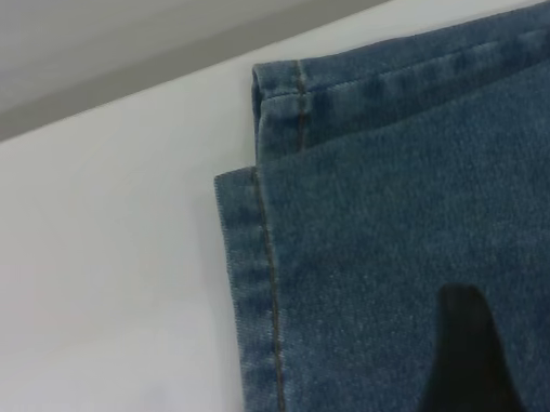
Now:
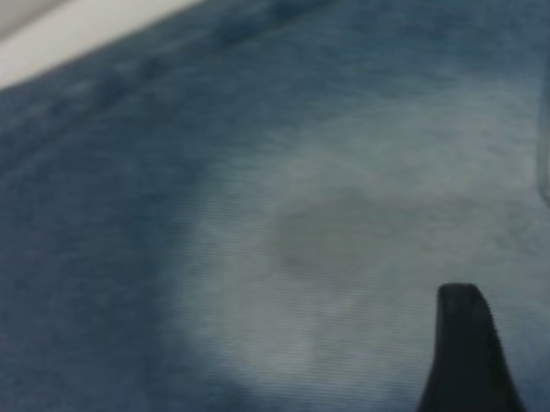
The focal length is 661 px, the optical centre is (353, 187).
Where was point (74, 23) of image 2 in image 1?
out of view
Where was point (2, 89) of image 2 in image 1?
[384, 41]
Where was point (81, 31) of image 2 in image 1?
[459, 5]
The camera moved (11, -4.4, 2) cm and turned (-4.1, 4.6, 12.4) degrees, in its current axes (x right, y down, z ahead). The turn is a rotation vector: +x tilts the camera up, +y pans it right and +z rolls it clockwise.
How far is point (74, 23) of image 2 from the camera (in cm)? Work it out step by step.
Match in image 1: out of view, so can't triangulate
Depth ≈ 26.7 cm
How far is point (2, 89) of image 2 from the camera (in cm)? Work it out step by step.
Match in image 1: (384, 41)
Lens distortion: small
Without the rotation = (384, 41) rotated by (4.1, -4.6, -12.4) degrees = (293, -7)
Shift in x = 293 − 2 = 291 px
Pixels from centre = 293 − 353 = -60 px
Depth = (focal length × move right − pixels from centre × move ahead) ÷ shift = (661 × 11 − (-60) × 2) ÷ 291 = (7271 − (-120)) ÷ 291 = 7391 ÷ 291 = 25.4 cm
